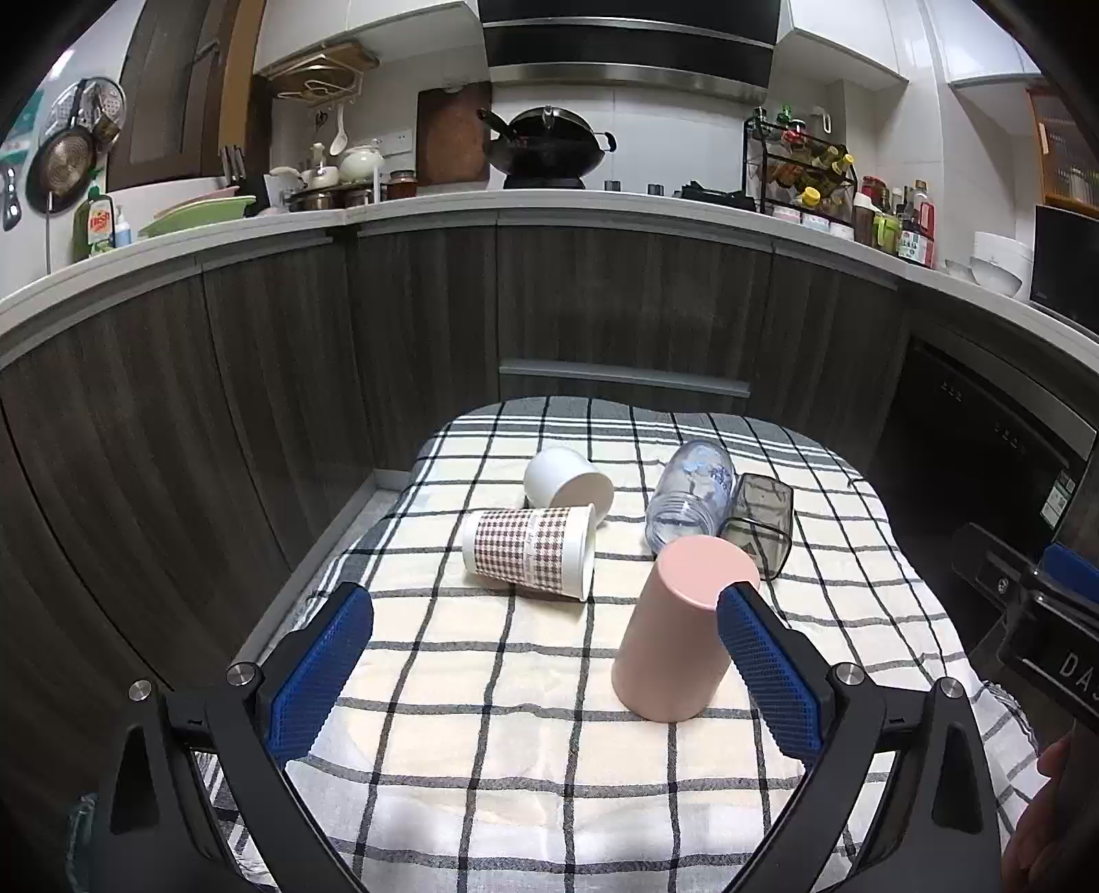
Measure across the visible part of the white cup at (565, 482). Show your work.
Real size ≈ 8.4 cm
Opposite edges: (525, 468), (613, 499)
Size in the image = √((613 − 525)² + (499 − 468)²) = 93 px
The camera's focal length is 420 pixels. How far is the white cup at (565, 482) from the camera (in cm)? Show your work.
Depth = focal length × real size ÷ size in the image = 420 × 8.4 ÷ 93 = 37.9 cm
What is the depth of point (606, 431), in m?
0.561
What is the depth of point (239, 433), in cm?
62.3
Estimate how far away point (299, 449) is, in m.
0.820
